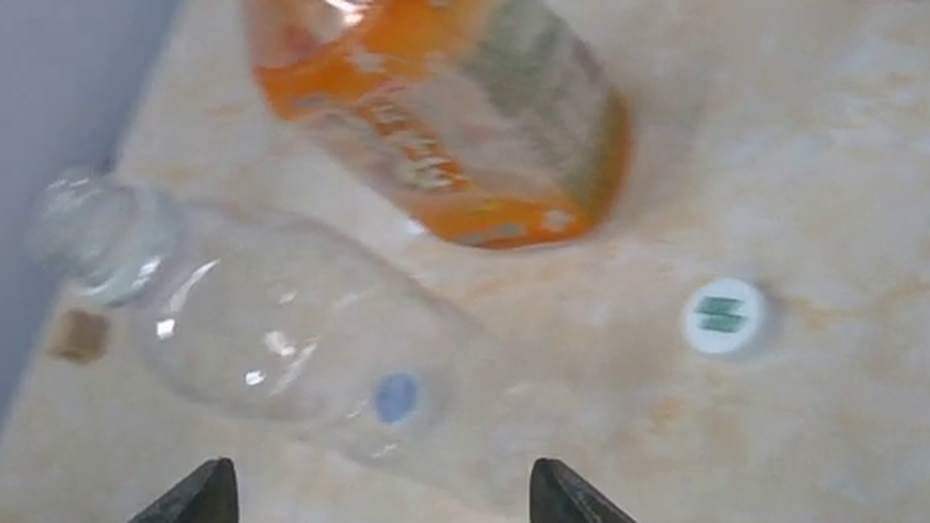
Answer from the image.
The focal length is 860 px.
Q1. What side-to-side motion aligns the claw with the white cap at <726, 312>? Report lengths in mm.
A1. Roughly 115mm right.

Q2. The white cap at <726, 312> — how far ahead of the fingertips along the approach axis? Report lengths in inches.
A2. Still 4.9in.

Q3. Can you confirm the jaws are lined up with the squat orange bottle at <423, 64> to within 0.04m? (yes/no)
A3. Yes.

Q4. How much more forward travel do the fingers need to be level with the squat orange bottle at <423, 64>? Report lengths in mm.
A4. 168mm more.

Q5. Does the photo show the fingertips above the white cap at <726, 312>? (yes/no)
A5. No.

